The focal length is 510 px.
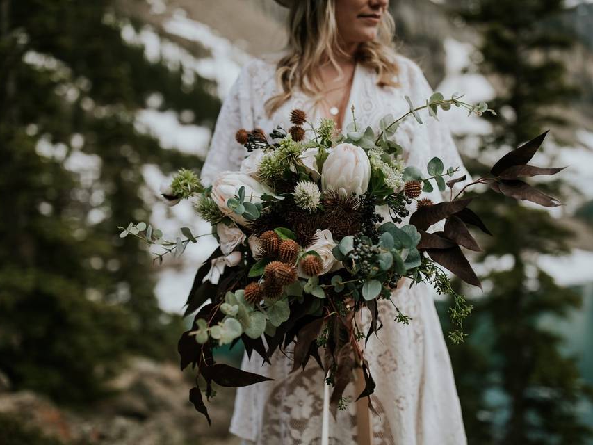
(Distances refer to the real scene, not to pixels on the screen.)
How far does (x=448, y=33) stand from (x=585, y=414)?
3674 millimetres

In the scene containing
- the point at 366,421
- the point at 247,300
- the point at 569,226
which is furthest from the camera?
the point at 569,226

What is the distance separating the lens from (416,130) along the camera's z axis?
4.81 ft

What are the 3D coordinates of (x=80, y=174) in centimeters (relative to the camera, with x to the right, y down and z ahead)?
(-232, -52, 555)

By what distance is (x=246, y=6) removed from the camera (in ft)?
17.9

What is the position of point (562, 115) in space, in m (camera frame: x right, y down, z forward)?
(2.29, -0.93, 4.40)

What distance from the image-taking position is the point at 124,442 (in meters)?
3.41

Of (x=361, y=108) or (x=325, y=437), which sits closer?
(x=325, y=437)

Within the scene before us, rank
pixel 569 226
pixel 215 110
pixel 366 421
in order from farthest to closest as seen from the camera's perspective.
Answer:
pixel 215 110
pixel 569 226
pixel 366 421

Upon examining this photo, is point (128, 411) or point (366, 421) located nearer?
point (366, 421)

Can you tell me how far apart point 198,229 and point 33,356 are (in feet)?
7.04

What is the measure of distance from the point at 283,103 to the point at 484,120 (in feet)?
9.42

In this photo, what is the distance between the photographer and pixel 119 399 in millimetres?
4625

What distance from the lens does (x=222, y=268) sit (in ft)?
4.58

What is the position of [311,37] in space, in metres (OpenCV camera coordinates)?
(0.05, -0.60, 1.67)

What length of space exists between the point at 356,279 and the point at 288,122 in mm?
696

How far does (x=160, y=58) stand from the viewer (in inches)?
236

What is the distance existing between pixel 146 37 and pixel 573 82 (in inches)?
175

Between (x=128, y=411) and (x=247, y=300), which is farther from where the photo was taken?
(x=128, y=411)

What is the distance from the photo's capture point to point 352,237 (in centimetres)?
97

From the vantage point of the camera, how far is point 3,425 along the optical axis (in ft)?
8.92

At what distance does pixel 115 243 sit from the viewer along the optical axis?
18.1 ft

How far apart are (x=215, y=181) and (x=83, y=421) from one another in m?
3.59
